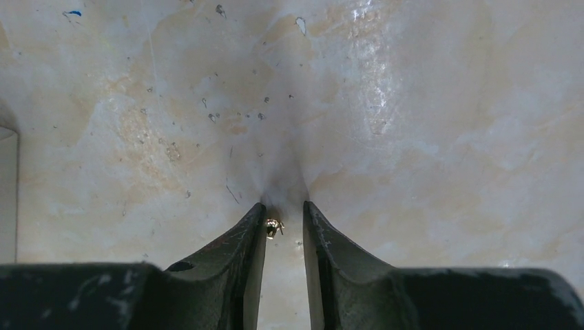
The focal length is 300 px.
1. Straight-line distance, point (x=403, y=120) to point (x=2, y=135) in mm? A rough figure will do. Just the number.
171
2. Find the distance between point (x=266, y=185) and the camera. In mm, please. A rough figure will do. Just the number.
144
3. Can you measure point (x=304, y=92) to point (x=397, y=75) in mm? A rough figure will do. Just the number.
38
